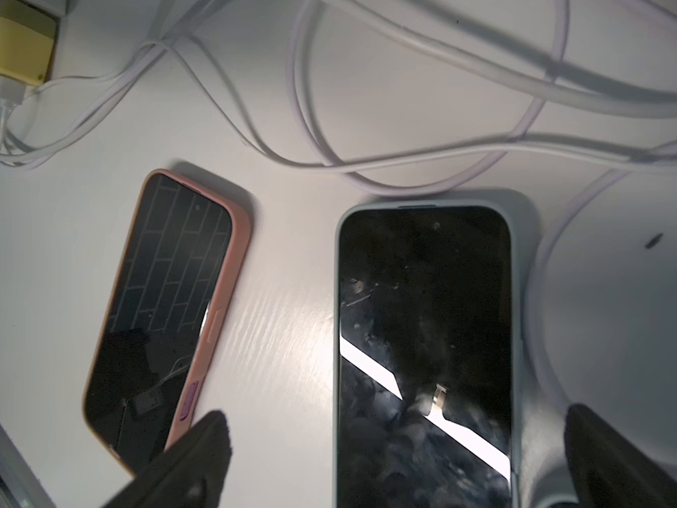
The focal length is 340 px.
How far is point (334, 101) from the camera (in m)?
0.17
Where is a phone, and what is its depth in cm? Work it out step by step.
Position in the image: (425, 280)
Edge pixels: (335, 359), (515, 361)
Size in the image = sqrt((515 - 335)**2 + (361 - 359)**2) = 180 px
Real size ~ 7.3 cm
Distance from the camera = focal length * real size / size in the image = 340 * 7.3 / 180 = 13.8 cm
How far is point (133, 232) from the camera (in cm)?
19.4
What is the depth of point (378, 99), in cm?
15.8
